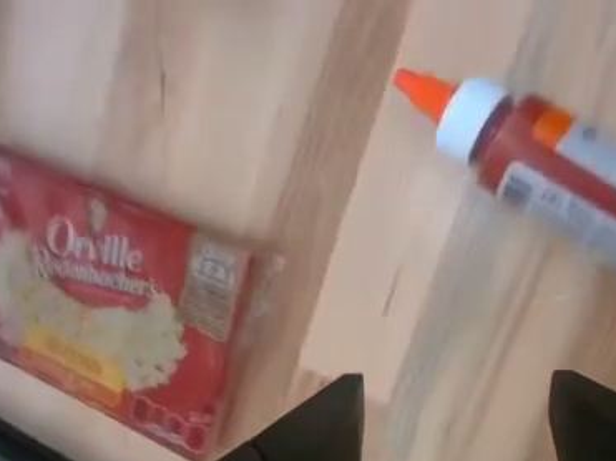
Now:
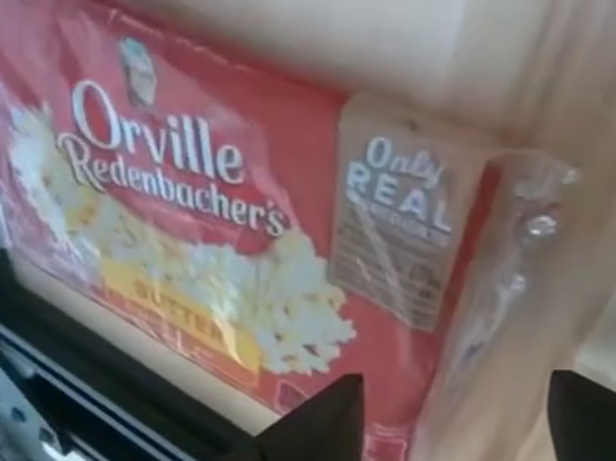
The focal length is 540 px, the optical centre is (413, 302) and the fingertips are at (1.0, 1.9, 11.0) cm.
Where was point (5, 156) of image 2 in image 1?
out of view
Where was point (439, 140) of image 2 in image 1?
[233, 246]
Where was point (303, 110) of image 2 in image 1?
[177, 233]
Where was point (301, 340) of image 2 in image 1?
[154, 363]
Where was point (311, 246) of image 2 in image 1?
[169, 302]
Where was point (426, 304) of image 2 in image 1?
[224, 326]
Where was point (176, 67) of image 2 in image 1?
[117, 212]
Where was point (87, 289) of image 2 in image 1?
[6, 351]
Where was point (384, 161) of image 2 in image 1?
[209, 255]
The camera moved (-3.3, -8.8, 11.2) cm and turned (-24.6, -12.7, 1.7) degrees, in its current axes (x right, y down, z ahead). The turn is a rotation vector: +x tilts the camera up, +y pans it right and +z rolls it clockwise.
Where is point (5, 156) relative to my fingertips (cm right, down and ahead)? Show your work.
Same point in image 1: out of view, so can't triangulate
Depth by eye ≈ 15.6 cm
Right of the camera ≈ -12.0 cm
Down from the camera ≈ -4.3 cm
Offset = (right, down, depth) − fingertips = (-12.0, -4.3, 15.6) − (1.0, 1.9, 11.0) = (-13.0, -6.2, 4.6) cm
Between the fingers? no
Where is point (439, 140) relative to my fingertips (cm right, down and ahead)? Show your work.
Same point in image 1: (233, 246)
Lens distortion: small
Corrected for the turn = (233, 246) rotated by (24.6, 12.7, -1.7) degrees = (339, -2)
Disparity in y = -2 − 140 = -142 px
Pixels from centre = -2 − 302 = -304 px
Depth = (focal length × move down − pixels from centre × move ahead) ÷ disparity = (540 × (-8.8) − (-304) × 11.2) ÷ (-142) = (-4752 − (-3404.8)) ÷ (-142) = -1347.2 ÷ (-142) = 9.5 cm
Right of the camera = (x − centre x) × depth ÷ focal length = (439 − 413) × 9.5 ÷ 540 = 0.5 cm
Down from the camera = (y − centre y) × depth ÷ focal length = (140 − 302) × 9.5 ÷ 540 = -2.9 cm
Offset = (right, down, depth) − fingertips = (0.5, -2.9, 9.5) − (1.0, 1.9, 11.0) = (-0.5, -4.8, -1.5) cm
Between the fingers? no
